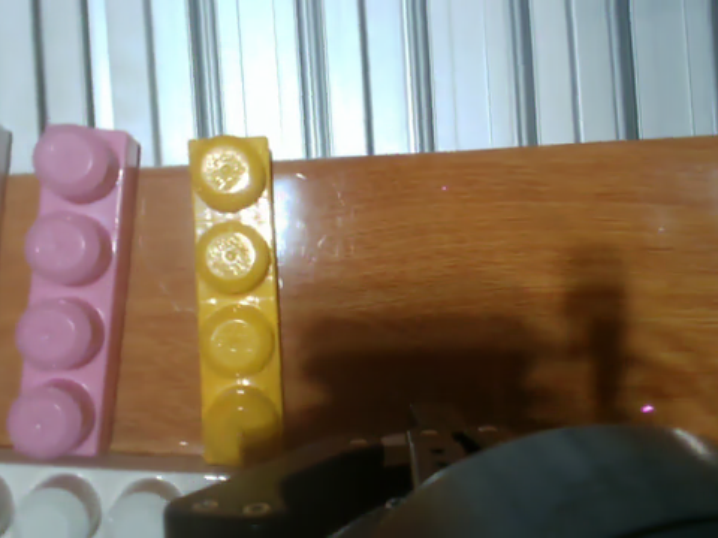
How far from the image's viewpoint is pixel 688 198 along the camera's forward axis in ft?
0.99

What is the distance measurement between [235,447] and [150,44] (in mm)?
169

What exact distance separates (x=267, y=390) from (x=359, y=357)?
4.5 cm

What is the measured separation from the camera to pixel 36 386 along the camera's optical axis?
241 millimetres

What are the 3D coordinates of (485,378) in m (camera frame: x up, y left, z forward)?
(-0.047, -0.054, 0.291)

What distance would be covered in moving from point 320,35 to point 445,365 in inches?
5.90

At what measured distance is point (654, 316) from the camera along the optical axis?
0.30 meters

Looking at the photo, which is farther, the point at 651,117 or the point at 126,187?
the point at 651,117

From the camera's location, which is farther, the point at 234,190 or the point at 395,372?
the point at 395,372

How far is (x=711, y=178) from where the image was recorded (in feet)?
1.00

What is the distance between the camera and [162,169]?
276 mm

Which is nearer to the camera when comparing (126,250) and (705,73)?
(126,250)

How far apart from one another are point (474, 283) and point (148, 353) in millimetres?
140

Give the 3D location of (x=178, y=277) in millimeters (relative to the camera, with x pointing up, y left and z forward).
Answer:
(-3, 75, 276)

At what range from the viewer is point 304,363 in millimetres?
282

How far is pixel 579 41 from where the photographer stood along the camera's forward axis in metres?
0.30

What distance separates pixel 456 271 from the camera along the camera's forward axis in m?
0.29

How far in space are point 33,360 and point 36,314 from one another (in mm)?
16

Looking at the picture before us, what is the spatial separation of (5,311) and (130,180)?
2.92 inches

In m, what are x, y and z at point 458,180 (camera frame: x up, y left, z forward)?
(0.038, -0.042, 0.291)

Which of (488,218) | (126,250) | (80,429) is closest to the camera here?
(80,429)

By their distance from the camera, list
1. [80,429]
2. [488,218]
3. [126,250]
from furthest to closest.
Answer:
[488,218], [126,250], [80,429]

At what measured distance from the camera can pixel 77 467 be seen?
24.8 cm
